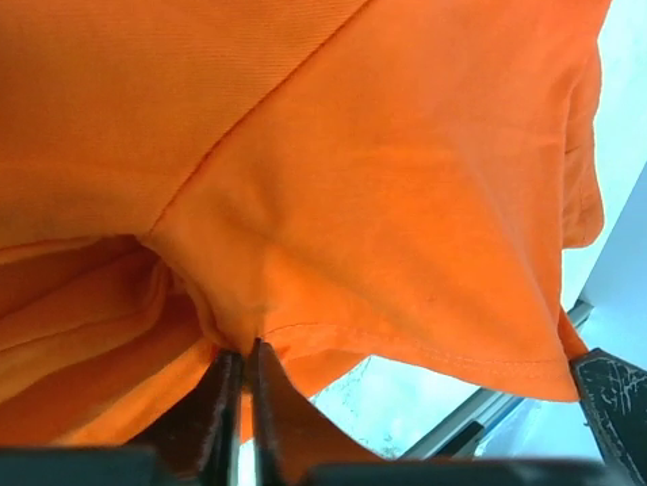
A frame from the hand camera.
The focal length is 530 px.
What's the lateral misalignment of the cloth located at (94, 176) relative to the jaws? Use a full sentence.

Lining my fingers up with the cloth located at (94, 176) takes a sideways move of 2.5 cm to the left.

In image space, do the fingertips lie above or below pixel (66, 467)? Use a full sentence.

The fingertips appear above pixel (66, 467) in the image.

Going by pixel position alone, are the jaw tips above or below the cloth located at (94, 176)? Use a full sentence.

The jaw tips appear below the cloth located at (94, 176) in the frame.

